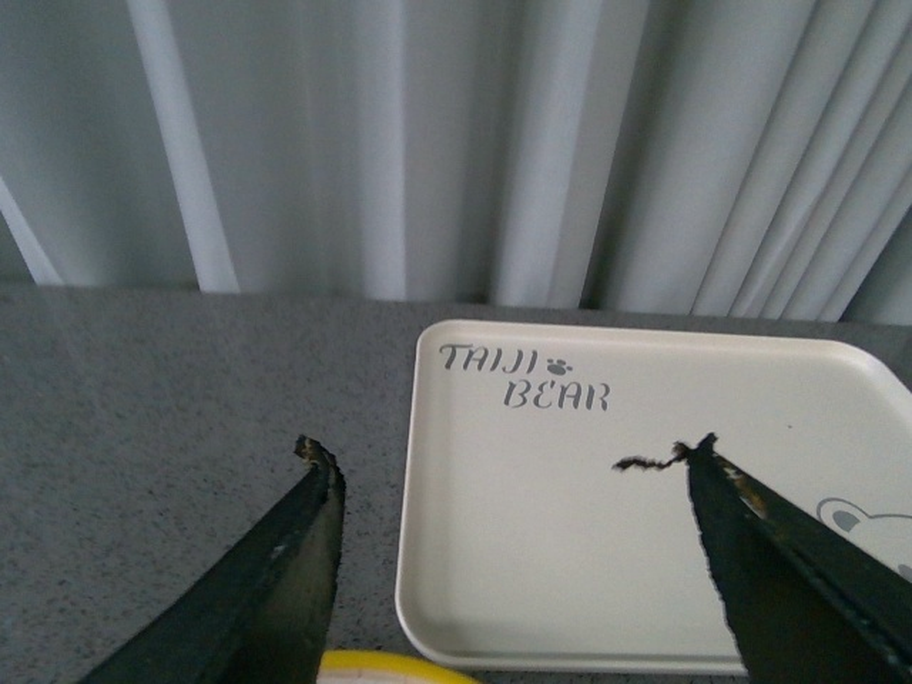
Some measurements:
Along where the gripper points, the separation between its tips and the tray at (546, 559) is 14.1 cm.
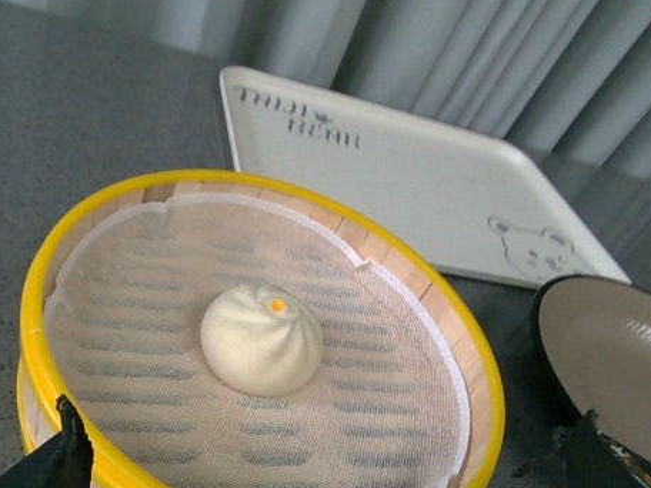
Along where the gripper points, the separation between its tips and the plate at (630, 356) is 26.8 cm.
